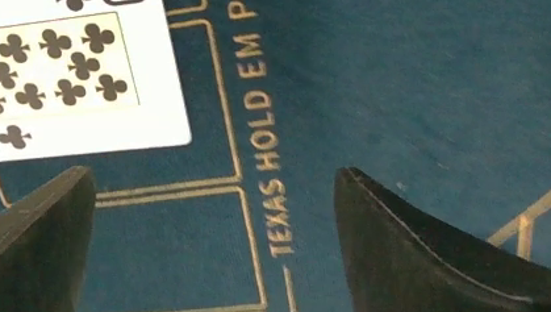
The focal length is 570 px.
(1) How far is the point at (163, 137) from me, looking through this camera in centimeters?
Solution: around 19.1 cm
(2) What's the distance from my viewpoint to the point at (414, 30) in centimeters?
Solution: around 17.2 cm
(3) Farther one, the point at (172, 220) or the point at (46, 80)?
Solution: the point at (172, 220)
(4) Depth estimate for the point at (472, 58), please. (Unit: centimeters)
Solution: around 17.7 cm
